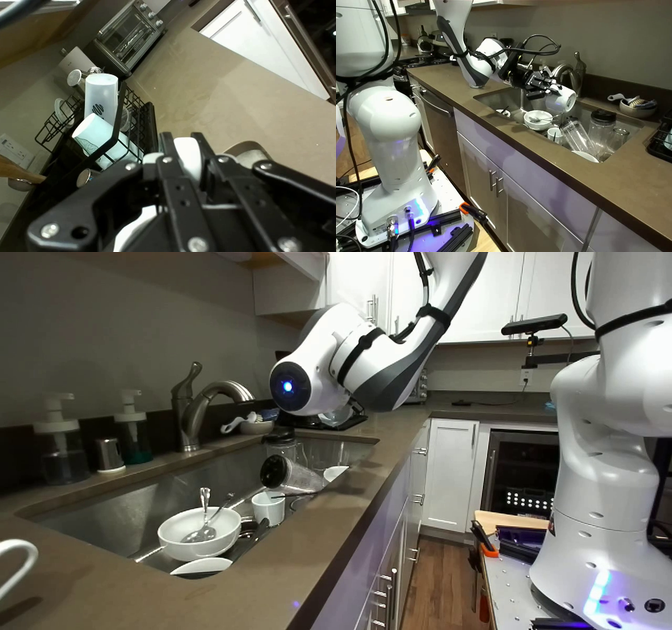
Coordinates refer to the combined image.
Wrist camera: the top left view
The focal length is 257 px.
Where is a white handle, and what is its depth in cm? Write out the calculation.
Position in the image: (188, 152)
Endpoints: (183, 137), (199, 181)
Apparent size = √((199 - 183)² + (181 - 137)²) = 47 px
Actual size ≈ 2.8 cm
Depth = focal length · actual size / apparent size = 257 · 2.8 / 47 = 15.3 cm
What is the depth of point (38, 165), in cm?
78.3
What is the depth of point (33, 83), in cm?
102.6
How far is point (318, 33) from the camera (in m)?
1.195
